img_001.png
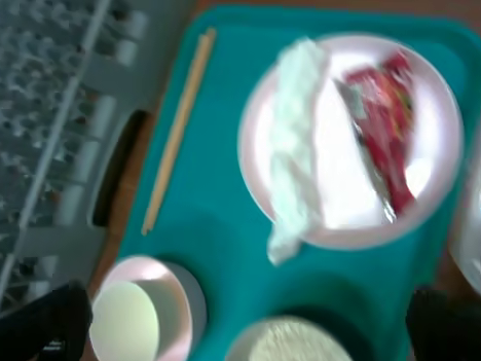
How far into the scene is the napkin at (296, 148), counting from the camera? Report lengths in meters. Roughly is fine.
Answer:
About 0.32 m.
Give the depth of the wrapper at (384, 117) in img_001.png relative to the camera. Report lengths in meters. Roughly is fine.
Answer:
About 0.27 m.
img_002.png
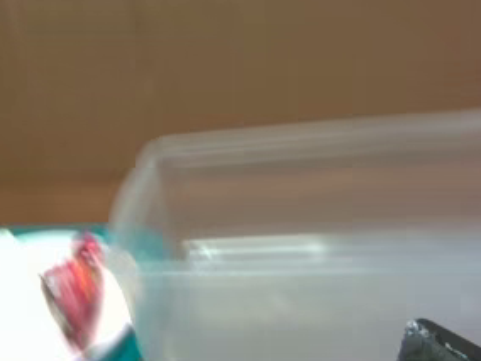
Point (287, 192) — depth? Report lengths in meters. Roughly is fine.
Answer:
About 0.48 m.
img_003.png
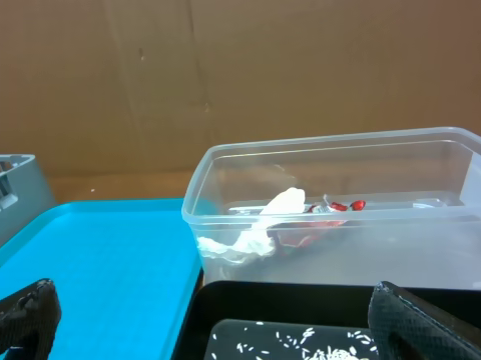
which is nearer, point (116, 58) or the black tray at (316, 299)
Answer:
The black tray at (316, 299).
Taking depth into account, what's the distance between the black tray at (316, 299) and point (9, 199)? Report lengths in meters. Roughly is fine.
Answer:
About 0.48 m.
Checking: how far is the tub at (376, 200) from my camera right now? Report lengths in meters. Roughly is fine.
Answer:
About 0.46 m.
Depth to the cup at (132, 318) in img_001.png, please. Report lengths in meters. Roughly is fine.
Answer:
About 0.28 m.
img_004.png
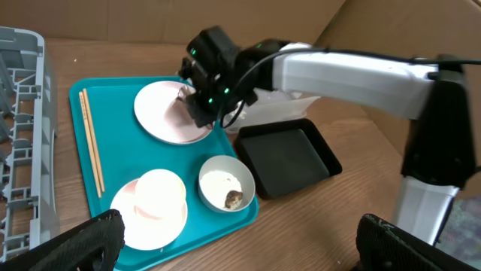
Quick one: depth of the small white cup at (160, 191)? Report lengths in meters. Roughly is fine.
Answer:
About 0.38 m.
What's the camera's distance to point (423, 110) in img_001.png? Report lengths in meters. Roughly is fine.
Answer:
About 0.27 m.
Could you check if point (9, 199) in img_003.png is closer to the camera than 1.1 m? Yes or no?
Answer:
Yes.
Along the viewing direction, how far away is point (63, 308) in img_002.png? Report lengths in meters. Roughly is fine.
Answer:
About 0.41 m.
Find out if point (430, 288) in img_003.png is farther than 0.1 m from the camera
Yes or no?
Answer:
Yes.
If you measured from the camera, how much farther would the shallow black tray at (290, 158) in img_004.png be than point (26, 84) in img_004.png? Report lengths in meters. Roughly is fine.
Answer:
About 0.19 m.
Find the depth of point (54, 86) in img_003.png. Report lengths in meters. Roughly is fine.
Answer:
About 0.62 m.
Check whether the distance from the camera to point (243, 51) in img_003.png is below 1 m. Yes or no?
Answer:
Yes.
